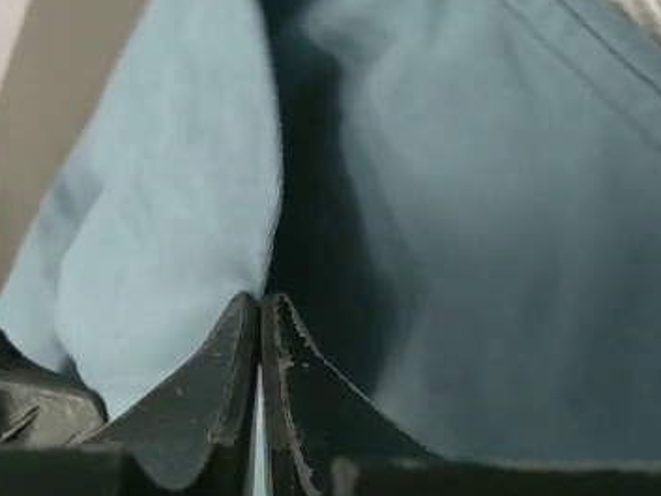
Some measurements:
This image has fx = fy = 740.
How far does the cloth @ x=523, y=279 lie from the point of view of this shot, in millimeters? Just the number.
126

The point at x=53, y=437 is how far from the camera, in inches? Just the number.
12.0

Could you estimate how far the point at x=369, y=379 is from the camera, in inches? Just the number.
6.1

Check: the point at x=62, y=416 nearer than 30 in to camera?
Yes

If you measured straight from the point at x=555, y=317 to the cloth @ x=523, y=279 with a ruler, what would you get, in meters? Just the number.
0.008

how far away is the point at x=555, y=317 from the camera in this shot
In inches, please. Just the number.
4.8

